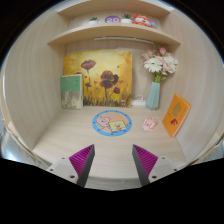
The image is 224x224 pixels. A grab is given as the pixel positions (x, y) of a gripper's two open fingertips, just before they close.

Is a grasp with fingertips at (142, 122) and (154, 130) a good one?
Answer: Yes

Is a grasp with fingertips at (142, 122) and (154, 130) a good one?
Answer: Yes

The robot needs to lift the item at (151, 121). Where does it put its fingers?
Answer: [[142, 122], [154, 129]]

